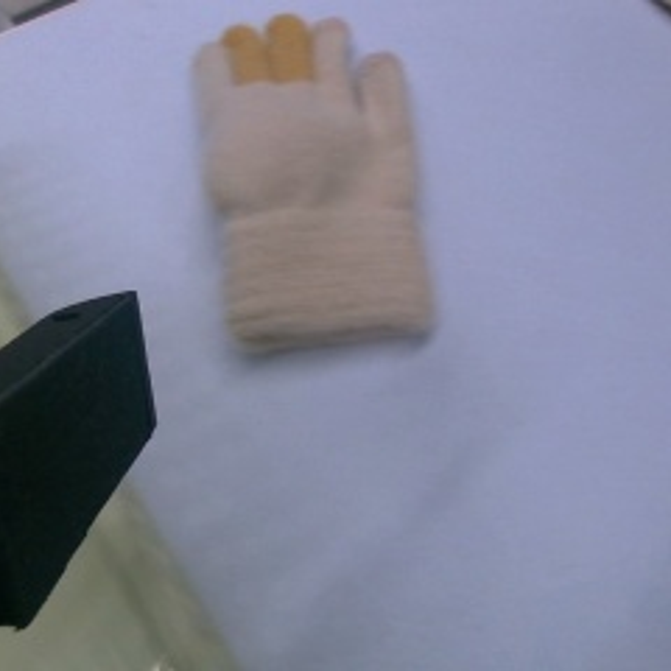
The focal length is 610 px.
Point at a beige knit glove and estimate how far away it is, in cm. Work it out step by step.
Location: (306, 124)
Edge pixels: (210, 190), (413, 167)
Size in the image = √((413 - 210)² + (190 - 167)²) = 204 px
Actual size ≈ 8.4 cm
Distance = focal length × actual size / size in the image = 610 × 8.4 / 204 = 25.1 cm
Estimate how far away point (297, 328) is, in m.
0.209
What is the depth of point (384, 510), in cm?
19.3
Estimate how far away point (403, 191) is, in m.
0.247
